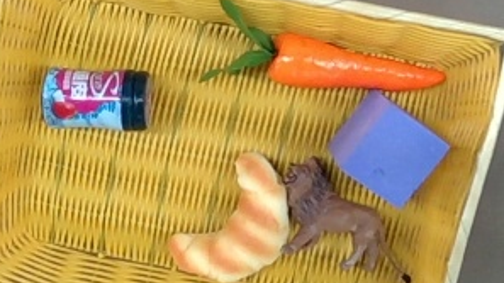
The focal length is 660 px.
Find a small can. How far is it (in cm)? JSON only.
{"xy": [112, 99], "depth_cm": 49.6}
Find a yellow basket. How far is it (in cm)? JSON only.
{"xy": [73, 212], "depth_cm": 56.1}
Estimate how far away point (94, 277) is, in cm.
54.8
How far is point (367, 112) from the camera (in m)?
0.513
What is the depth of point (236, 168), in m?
0.539
